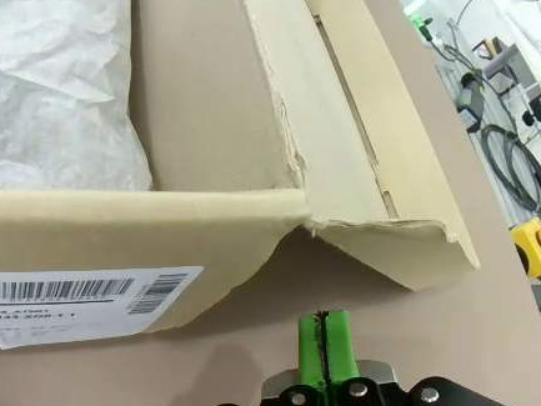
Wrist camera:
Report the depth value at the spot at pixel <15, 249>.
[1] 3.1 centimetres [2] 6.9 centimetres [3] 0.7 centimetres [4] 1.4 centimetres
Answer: [2]
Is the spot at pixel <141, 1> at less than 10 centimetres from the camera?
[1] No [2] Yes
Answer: [1]
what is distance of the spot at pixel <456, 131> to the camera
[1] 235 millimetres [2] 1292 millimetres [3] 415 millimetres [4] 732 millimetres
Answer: [3]
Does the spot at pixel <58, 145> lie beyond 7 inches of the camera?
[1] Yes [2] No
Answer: [2]
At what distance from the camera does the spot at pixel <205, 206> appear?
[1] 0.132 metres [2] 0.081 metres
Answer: [2]
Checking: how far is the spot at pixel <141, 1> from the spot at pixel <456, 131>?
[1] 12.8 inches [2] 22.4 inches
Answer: [1]
